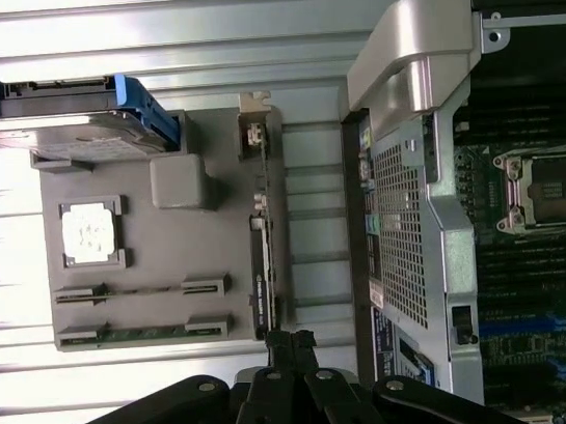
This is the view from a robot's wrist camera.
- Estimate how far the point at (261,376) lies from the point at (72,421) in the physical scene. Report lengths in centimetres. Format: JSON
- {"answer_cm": 35.2}
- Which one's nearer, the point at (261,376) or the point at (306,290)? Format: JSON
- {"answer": "point at (261,376)"}
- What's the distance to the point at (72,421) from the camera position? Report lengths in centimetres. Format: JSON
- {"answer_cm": 36.3}
